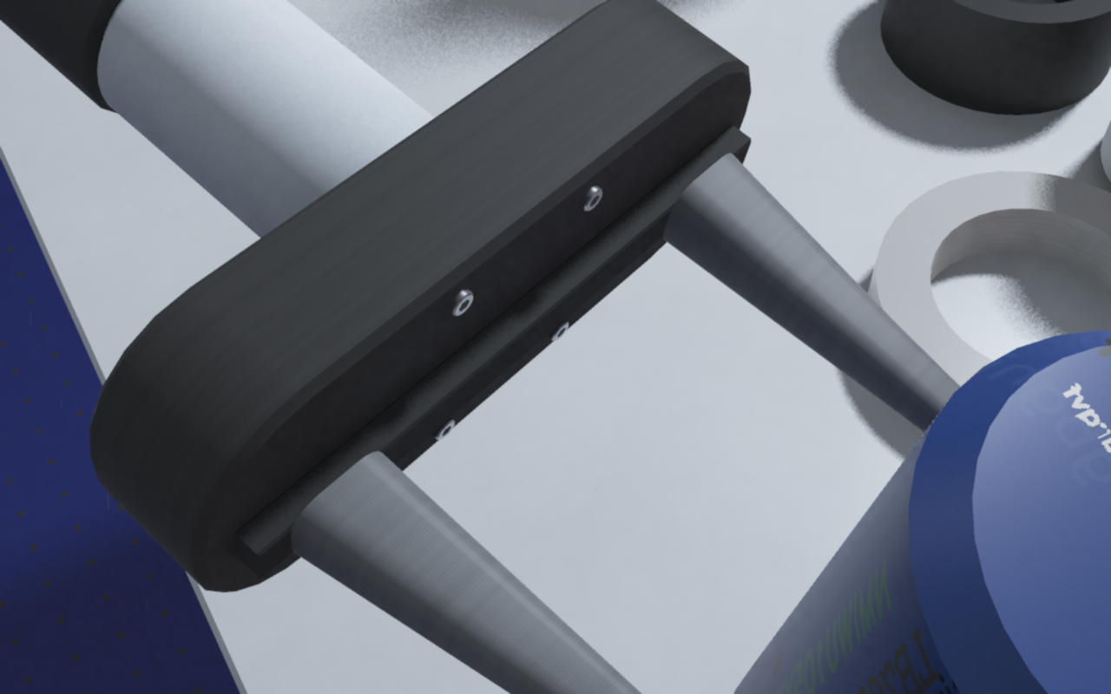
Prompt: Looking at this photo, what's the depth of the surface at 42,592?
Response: 1308 mm

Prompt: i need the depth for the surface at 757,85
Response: 566 mm

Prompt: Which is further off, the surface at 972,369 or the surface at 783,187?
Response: the surface at 783,187

